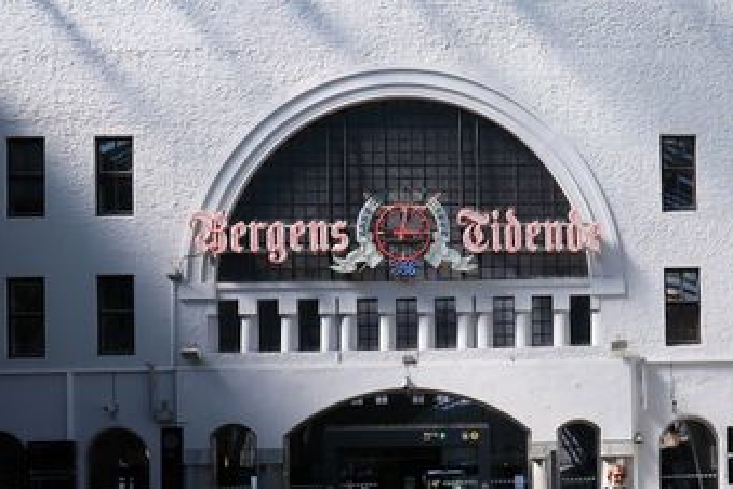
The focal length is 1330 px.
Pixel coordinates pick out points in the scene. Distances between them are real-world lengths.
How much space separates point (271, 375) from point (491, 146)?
25.1 ft

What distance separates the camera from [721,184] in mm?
32181

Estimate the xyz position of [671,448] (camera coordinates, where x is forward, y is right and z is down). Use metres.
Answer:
(31.66, 7.30, 4.89)

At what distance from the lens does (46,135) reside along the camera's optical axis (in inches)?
1275

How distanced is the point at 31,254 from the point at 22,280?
0.66 m

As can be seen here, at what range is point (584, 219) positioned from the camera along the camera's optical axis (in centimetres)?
3187

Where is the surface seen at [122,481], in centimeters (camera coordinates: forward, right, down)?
(3183, -581, 564)

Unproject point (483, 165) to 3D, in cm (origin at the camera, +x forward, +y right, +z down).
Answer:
(3229, 283, -191)

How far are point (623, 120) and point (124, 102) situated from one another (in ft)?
39.6

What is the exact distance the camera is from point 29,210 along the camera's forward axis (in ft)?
106

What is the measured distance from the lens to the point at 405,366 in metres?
31.6

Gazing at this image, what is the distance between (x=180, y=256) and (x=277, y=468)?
554 centimetres

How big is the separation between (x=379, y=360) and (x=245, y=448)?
3.85m

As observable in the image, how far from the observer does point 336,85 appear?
1268 inches

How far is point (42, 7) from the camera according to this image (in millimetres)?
32740

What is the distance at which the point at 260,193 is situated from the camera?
106 feet

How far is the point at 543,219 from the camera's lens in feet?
105

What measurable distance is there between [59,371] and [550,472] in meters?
11.8
